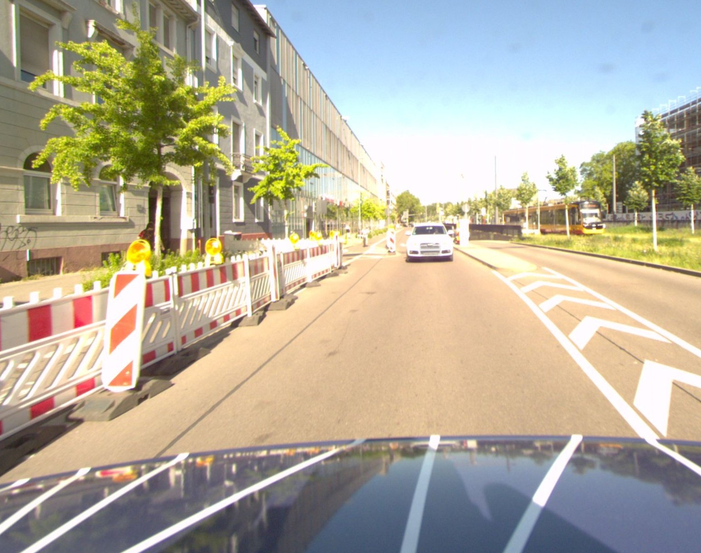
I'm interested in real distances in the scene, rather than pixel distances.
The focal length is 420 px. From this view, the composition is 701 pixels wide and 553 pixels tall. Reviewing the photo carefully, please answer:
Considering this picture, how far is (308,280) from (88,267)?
7993 mm

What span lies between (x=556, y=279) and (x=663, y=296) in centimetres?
317

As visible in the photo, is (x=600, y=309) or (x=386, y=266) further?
(x=386, y=266)

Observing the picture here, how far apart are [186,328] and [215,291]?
73 cm

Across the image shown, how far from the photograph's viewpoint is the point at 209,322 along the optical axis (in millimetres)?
6469

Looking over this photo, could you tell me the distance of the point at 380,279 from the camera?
13.0 metres

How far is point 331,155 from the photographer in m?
52.6

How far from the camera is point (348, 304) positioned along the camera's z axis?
9.19 m

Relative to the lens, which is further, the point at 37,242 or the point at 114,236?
the point at 114,236

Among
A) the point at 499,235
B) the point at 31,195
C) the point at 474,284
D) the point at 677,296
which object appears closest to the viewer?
the point at 677,296

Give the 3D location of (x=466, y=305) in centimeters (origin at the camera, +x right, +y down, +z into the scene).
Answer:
(239, 59, 830)

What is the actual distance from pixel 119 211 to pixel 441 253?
38.7ft

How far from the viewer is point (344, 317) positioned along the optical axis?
26.3ft

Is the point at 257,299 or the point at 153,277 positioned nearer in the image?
the point at 257,299

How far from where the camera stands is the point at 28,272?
13475 mm

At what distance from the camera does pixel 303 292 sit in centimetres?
1141

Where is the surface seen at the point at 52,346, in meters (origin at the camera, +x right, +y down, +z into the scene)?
(-2.38, 0.54, 4.16)

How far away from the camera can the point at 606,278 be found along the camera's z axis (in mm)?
10432

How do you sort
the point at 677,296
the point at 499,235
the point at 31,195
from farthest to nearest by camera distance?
1. the point at 499,235
2. the point at 31,195
3. the point at 677,296

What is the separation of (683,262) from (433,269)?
7.89 metres

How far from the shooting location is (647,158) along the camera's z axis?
14614 mm

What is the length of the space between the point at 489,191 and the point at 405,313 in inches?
2019

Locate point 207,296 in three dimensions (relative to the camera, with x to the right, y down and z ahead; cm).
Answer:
(-189, 25, 645)
